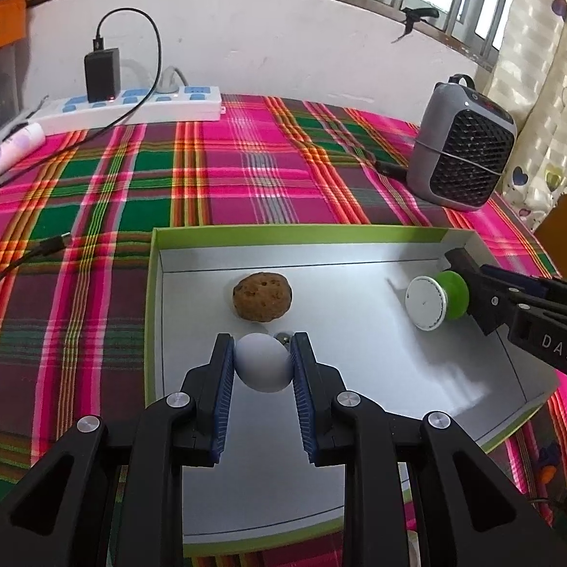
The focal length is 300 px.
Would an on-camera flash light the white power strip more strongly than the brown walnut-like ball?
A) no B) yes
A)
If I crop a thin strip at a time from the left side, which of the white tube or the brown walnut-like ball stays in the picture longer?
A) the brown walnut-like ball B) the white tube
A)
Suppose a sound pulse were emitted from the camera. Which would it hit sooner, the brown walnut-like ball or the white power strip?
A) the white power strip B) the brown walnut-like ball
B)
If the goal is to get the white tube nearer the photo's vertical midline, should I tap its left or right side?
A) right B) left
B)
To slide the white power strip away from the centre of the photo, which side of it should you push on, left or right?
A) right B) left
A)
